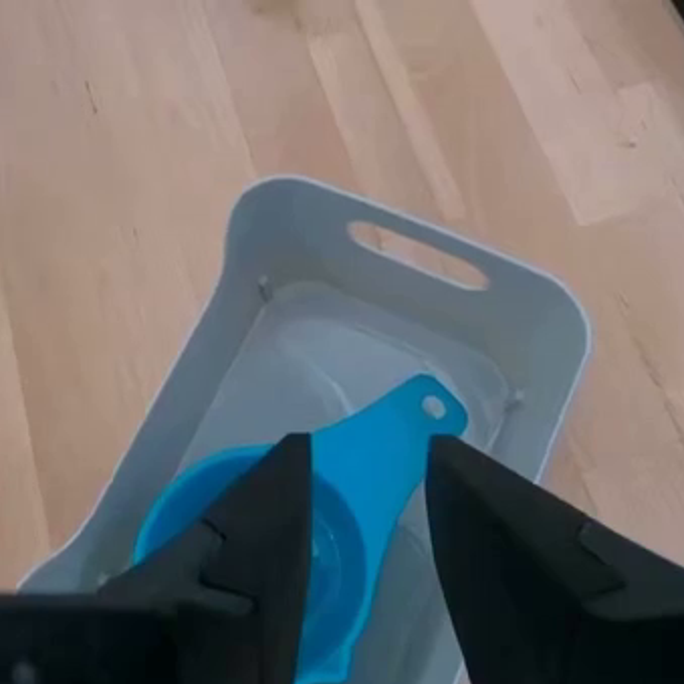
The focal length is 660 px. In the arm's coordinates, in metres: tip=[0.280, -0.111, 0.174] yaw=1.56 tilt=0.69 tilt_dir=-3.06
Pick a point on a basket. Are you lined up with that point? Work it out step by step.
Basket: pixel (509, 303)
Going straight down, the gripper lands at: (360, 535)
Offset right in the picture ≈ 0.059 m
Offset up in the picture ≈ 0.087 m
Picture right, in the arm's axes = (cos(yaw), sin(yaw)) = (cos(1.56), sin(1.56)) = (0.011, 1.000)
Picture up, in the arm's axes = (-sin(yaw), cos(yaw)) = (-1.000, 0.011)
Move = offset right × picture right + offset up × picture up = 0.059 × (0.011, 1.000) + 0.087 × (-1.000, 0.011) = (-0.086, 0.060) m
New position = tip + move = (0.280, -0.111) + (-0.086, 0.060) = (0.194, -0.051) m
Length of the move = √((-0.086)² + 0.060²) = 0.105 m
Lined up (within 0.02 m)? 0.105 ≥ 0.02, so no
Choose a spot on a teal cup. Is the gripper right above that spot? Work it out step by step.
Teal cup: pixel (337, 513)
Going straight down, the gripper lands at: (360, 535)
Offset right in the picture ≈ -0.008 m
Offset up in the picture ≈ 0.008 m
Picture right, in the arm's axes = (cos(yaw), sin(yaw)) = (cos(1.56), sin(1.56)) = (0.011, 1.000)
Picture up, in the arm's axes = (-sin(yaw), cos(yaw)) = (-1.000, 0.011)
Move = offset right × picture right + offset up × picture up = -0.008 × (0.011, 1.000) + 0.008 × (-1.000, 0.011) = (-0.008, -0.008) m
New position = tip + move = (0.280, -0.111) + (-0.008, -0.008) = (0.272, -0.119) m
Length of the move = √((-0.008)² + (-0.008)²) = 0.011 m
Lined up (within 0.02 m)? 0.011 < 0.02, so yes
